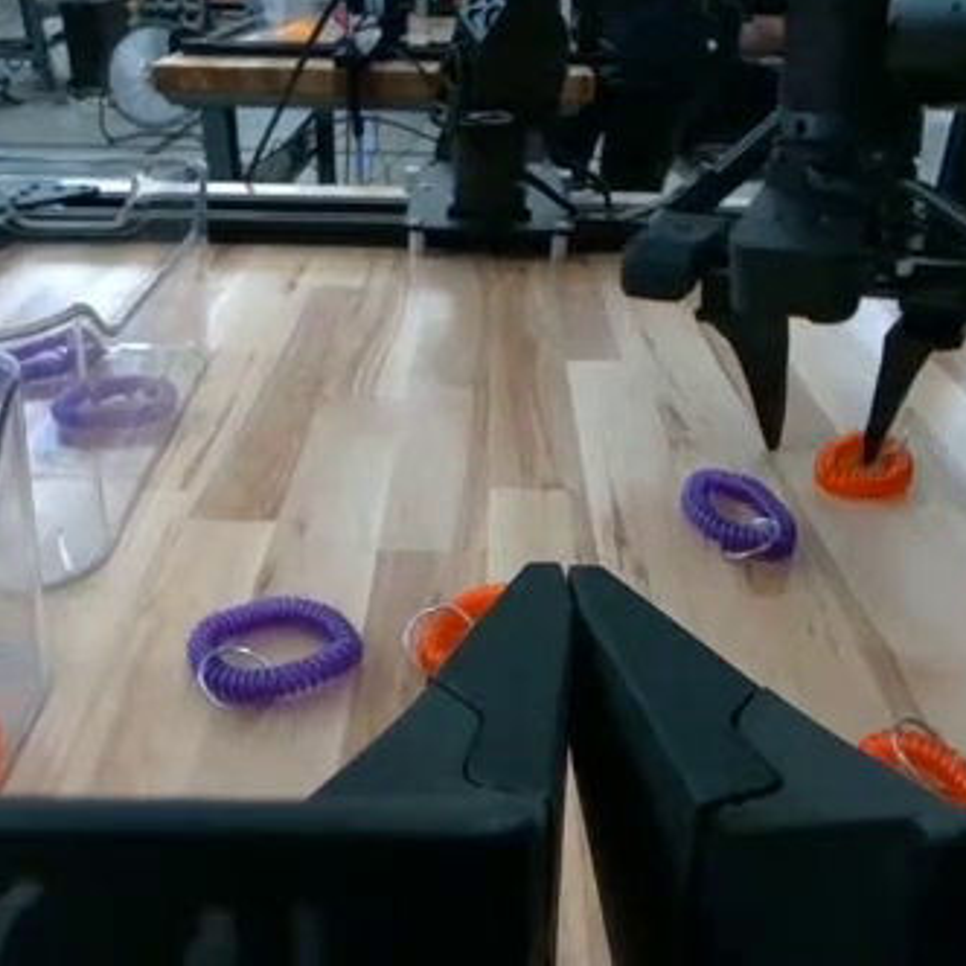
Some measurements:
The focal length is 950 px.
### If the gripper were lined up over the orange spring keychain near (947, 763) but meant to reach the purple spring keychain near (242, 688), which way should it shift in the image, right or left?
1: right
2: left
2: left

### Turn the picture a full 360 degrees. Is the purple spring keychain near (242, 688) now to the right or left of the orange spring keychain near (947, 763)?
1: left
2: right
1: left

